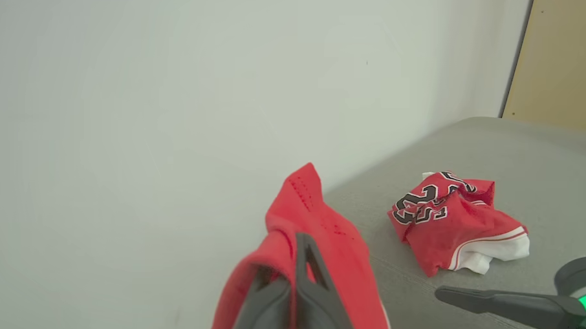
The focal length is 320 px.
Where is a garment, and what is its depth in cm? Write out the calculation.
Position in the image: (460, 234)
Edges: (424, 179), (487, 269)
Apparent size = √((487 − 424)² + (269 − 179)²) = 110 px
Actual size ≈ 16.2 cm
Distance from the camera = focal length × actual size / apparent size = 320 × 16.2 / 110 = 47.1 cm
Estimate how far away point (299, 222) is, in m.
0.118
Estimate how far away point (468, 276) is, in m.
0.473
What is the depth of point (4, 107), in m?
0.333
